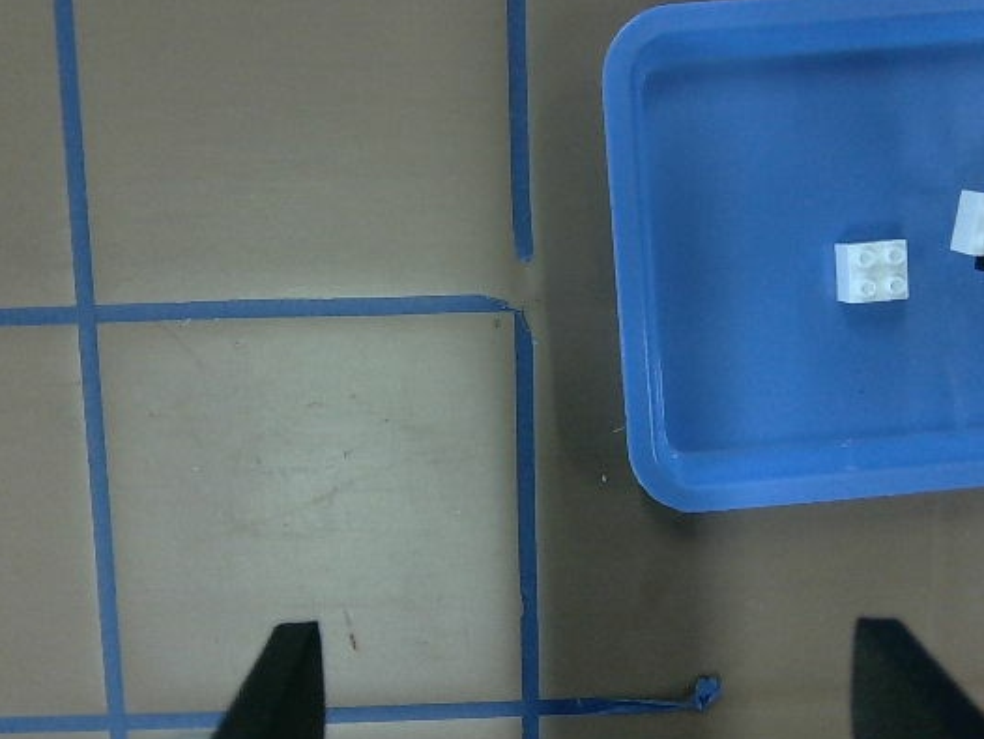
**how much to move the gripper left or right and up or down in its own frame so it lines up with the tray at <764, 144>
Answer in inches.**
4.6 inches to the right / 4.6 inches up.

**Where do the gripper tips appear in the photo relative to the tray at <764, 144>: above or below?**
Below.

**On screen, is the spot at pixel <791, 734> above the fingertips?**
No.

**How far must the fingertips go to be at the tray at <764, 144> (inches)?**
Roughly 14.6 inches.

